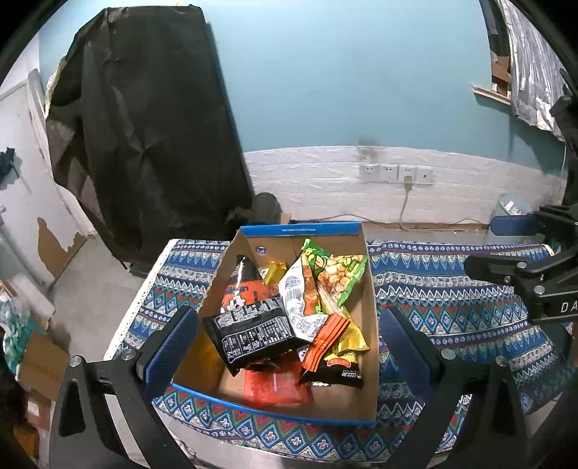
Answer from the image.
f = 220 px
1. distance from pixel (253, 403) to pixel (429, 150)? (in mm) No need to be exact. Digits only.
996
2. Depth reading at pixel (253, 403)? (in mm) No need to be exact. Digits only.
256
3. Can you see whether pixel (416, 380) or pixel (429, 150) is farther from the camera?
pixel (429, 150)
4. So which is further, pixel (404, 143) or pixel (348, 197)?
pixel (348, 197)
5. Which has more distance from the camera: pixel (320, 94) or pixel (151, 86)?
pixel (320, 94)
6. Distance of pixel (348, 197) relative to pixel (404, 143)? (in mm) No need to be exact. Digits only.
358
